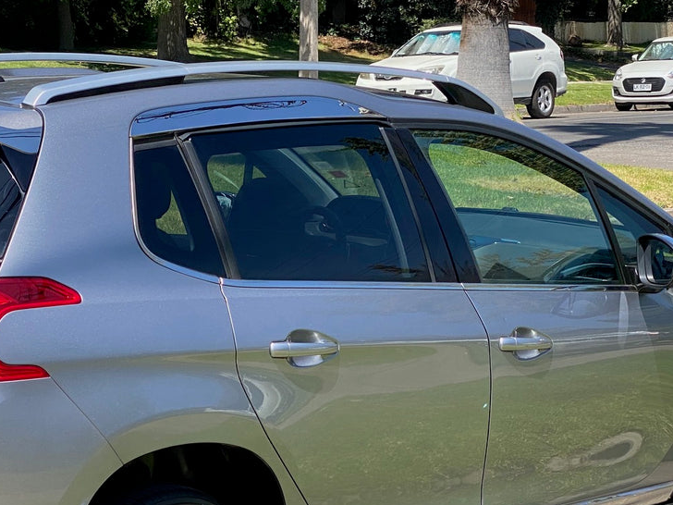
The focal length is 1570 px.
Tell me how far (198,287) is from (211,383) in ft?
0.89

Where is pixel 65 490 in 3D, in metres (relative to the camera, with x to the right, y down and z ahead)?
(-0.66, 0.58, 3.77)

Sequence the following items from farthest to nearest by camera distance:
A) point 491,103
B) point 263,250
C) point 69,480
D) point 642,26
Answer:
point 642,26 → point 491,103 → point 263,250 → point 69,480

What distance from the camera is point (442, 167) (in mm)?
5111

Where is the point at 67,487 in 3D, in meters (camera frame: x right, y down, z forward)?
(-0.66, 0.58, 3.77)

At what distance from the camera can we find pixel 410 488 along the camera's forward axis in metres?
4.66

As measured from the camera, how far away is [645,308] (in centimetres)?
546

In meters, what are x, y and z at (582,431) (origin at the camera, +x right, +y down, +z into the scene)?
(0.80, 0.59, 5.19)

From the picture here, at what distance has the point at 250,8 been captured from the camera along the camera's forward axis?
4680cm

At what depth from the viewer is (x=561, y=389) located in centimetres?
508

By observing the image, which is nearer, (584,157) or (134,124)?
(134,124)

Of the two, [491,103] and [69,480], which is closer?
[69,480]

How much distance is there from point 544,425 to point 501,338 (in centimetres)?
36

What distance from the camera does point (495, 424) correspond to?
16.0 feet

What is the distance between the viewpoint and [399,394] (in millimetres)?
4566

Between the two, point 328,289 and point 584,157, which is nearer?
point 328,289

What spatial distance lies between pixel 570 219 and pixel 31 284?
2318 mm

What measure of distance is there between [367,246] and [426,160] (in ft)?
1.38

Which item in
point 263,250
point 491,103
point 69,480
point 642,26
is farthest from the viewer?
point 642,26

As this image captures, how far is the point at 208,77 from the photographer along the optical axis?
4.83 meters

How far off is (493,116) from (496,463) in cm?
122

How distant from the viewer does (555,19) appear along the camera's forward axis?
53.2 meters

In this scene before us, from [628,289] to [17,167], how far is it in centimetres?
235
